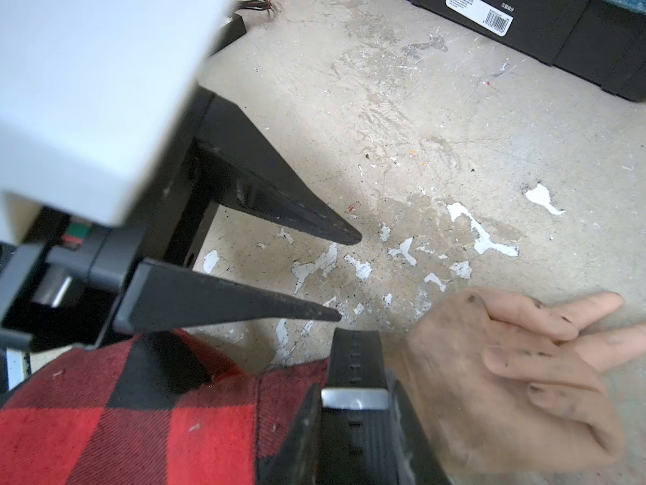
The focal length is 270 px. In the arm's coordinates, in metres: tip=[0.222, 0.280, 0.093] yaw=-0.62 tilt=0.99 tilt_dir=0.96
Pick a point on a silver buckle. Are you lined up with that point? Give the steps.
Silver buckle: at (354, 398)
Spot straight below the gripper: (352, 397)
Offset right in the picture ≈ 0.001 m
Offset up in the picture ≈ -0.001 m
Picture right, in the arm's axes = (cos(yaw), sin(yaw)) = (cos(-0.62), sin(-0.62)) = (0.814, -0.581)
Picture up, in the arm's axes = (-sin(yaw), cos(yaw)) = (0.581, 0.814)
Move = offset right × picture right + offset up × picture up = 0.001 × (0.814, -0.581) + (-0.001) × (0.581, 0.814) = (0.000, -0.001) m
New position = tip + move = (0.222, 0.280) + (0.000, -0.001) = (0.222, 0.279) m
Distance to move = √(0.000² + (-0.001)²) = 0.001 m
Lined up (within 0.02 m)? 0.001 < 0.02, so yes
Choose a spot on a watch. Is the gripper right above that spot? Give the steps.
Watch: at (355, 365)
Spot straight below the gripper: (352, 397)
Offset right in the picture ≈ 0.001 m
Offset up in the picture ≈ 0.009 m
Picture right, in the arm's axes = (cos(yaw), sin(yaw)) = (cos(-0.62), sin(-0.62)) = (0.814, -0.581)
Picture up, in the arm's axes = (-sin(yaw), cos(yaw)) = (0.581, 0.814)
Move = offset right × picture right + offset up × picture up = 0.001 × (0.814, -0.581) + 0.009 × (0.581, 0.814) = (0.006, 0.007) m
New position = tip + move = (0.222, 0.280) + (0.006, 0.007) = (0.228, 0.287) m
Distance to move = √(0.006² + 0.007²) = 0.009 m
Lined up (within 0.02 m)? 0.009 < 0.02, so yes
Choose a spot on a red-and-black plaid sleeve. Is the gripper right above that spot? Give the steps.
Red-and-black plaid sleeve: at (134, 419)
Spot straight below the gripper: (352, 397)
Offset right in the picture ≈ -0.085 m
Offset up in the picture ≈ -0.008 m
Picture right, in the arm's axes = (cos(yaw), sin(yaw)) = (cos(-0.62), sin(-0.62)) = (0.814, -0.581)
Picture up, in the arm's axes = (-sin(yaw), cos(yaw)) = (0.581, 0.814)
Move = offset right × picture right + offset up × picture up = -0.085 × (0.814, -0.581) + (-0.008) × (0.581, 0.814) = (-0.074, 0.043) m
New position = tip + move = (0.222, 0.280) + (-0.074, 0.043) = (0.148, 0.323) m
Distance to move = √((-0.074)² + 0.043²) = 0.086 m
Lined up (within 0.02 m)? 0.086 ≥ 0.02, so no
